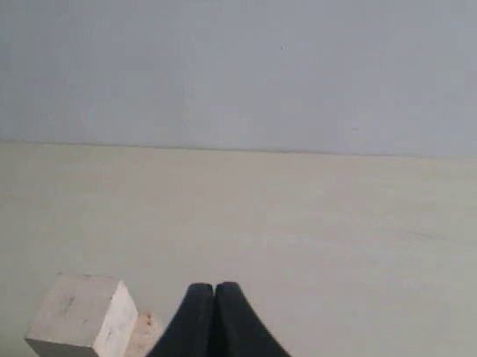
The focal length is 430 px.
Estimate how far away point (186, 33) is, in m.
0.519
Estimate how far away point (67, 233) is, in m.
0.568
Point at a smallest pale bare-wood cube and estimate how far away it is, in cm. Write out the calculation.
Position in the image: (81, 330)
Edges: (39, 310), (129, 340)
Size in the image = sqrt((129 - 39)**2 + (340 - 310)**2) = 95 px
Real size ~ 5.0 cm
Distance = focal length * real size / size in the image = 430 * 5.0 / 95 = 22.6 cm
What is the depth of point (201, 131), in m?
0.630
